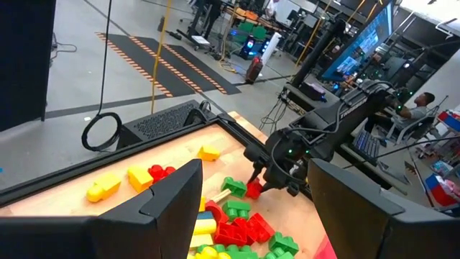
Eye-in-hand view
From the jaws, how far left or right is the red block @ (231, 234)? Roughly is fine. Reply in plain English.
For the red block @ (231, 234): 13 millimetres to the left.
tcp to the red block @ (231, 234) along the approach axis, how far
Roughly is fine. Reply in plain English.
The red block @ (231, 234) is 288 millimetres ahead.
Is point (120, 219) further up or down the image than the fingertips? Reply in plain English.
In the image, point (120, 219) appears further down.
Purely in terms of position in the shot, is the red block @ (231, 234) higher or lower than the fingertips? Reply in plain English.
In the shot, the red block @ (231, 234) appears lower than the fingertips.
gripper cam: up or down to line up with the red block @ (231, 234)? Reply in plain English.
Looks like down.
